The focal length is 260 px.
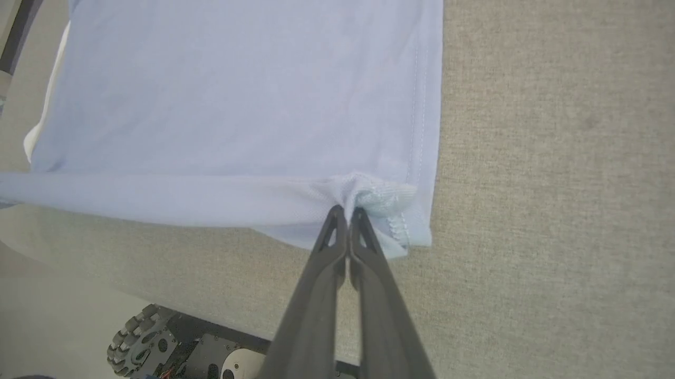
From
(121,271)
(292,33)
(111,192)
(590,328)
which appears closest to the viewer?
(590,328)

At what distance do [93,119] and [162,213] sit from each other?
0.153 meters

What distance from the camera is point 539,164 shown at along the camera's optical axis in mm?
148

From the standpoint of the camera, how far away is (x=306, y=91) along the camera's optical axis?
191 millimetres

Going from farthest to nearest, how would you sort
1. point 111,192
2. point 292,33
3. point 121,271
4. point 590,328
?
point 121,271
point 111,192
point 292,33
point 590,328

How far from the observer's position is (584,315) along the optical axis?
0.450 feet

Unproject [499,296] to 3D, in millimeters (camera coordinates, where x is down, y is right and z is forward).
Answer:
(63, 94, 150)

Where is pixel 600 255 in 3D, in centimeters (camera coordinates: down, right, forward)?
(3.6, 14.3, 13.6)

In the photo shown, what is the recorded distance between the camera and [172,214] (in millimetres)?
209

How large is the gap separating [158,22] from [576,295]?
395mm

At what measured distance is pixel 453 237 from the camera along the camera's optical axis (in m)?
0.159

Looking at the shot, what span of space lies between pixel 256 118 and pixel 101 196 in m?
0.172

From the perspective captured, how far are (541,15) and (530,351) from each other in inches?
7.87

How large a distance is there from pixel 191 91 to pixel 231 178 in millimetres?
95

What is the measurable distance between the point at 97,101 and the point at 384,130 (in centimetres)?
30.1

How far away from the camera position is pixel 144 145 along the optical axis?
0.772 ft

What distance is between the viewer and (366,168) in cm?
17.1

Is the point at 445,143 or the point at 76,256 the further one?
the point at 76,256

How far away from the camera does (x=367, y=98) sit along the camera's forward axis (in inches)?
6.98

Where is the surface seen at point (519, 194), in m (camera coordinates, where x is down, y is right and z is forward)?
(0.003, 0.105, 0.150)

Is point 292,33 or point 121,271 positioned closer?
point 292,33

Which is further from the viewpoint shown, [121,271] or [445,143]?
[121,271]

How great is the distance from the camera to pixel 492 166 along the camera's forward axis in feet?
0.506
